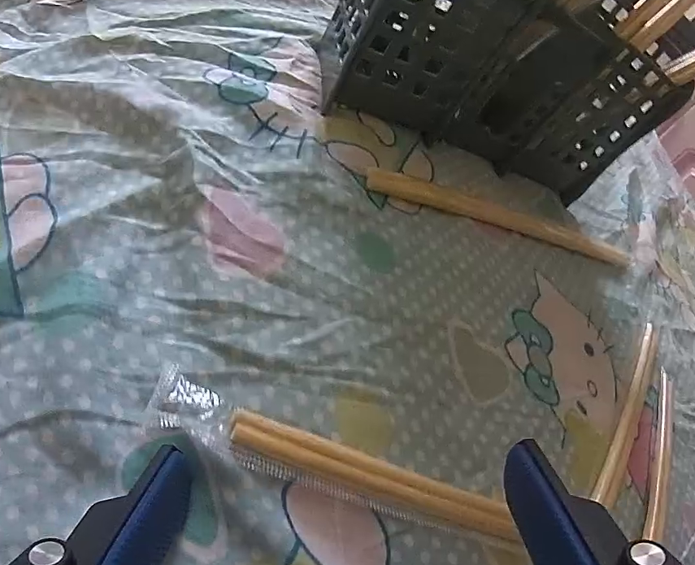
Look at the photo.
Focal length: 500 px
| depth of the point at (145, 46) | 19.4 cm |
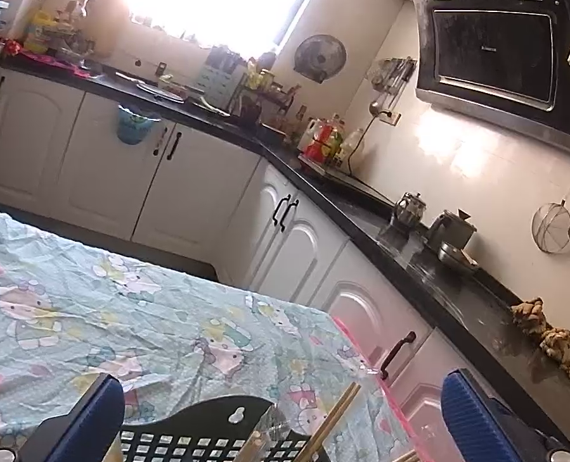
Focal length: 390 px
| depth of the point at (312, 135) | 201.2 cm |
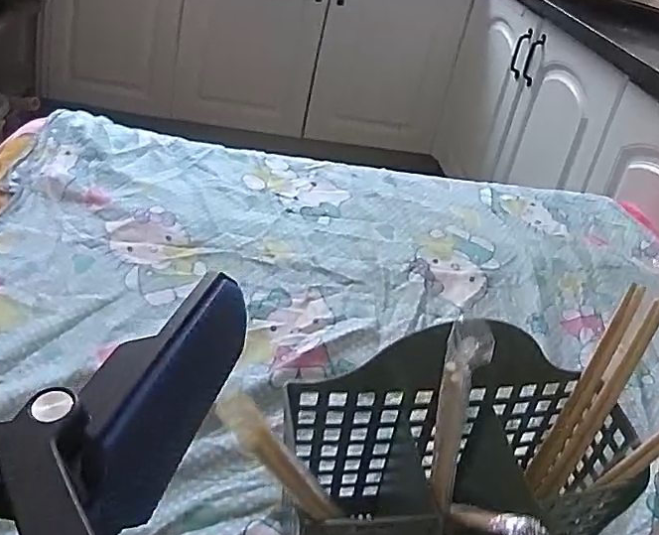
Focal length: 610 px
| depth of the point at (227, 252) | 55.8 cm |
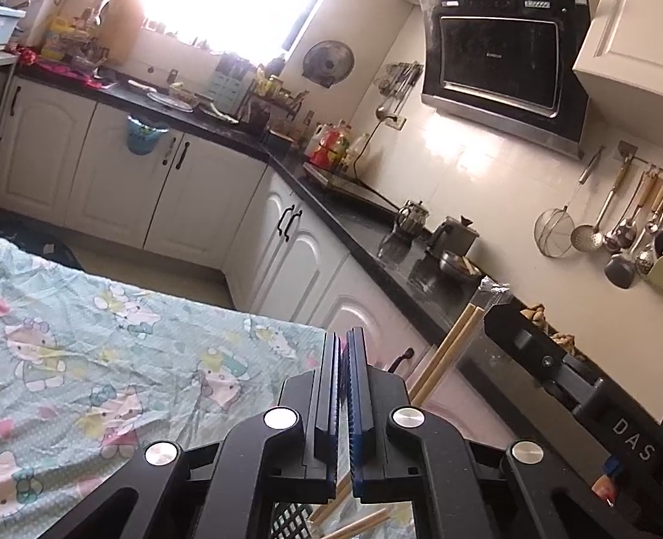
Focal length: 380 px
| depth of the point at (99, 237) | 150.4 cm |
